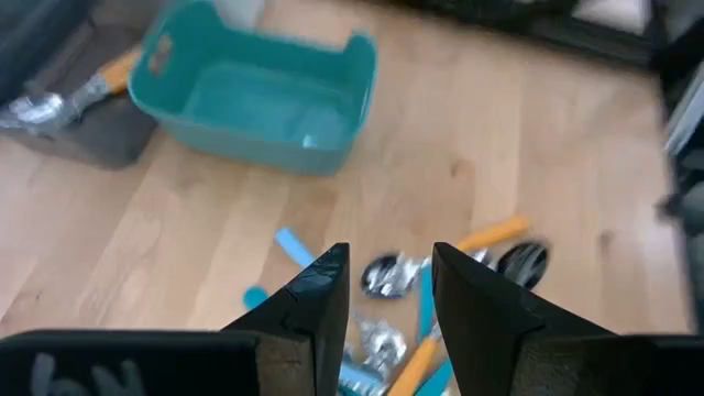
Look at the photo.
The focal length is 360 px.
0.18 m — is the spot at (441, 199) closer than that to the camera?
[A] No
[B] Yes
A
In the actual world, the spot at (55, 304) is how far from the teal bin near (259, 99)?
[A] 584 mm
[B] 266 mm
B
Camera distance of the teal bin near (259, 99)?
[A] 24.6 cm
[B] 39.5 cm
B
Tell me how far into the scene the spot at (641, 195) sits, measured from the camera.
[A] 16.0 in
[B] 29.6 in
A
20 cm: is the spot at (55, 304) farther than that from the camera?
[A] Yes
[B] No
A
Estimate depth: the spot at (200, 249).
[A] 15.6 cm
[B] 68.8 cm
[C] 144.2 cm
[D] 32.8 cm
D
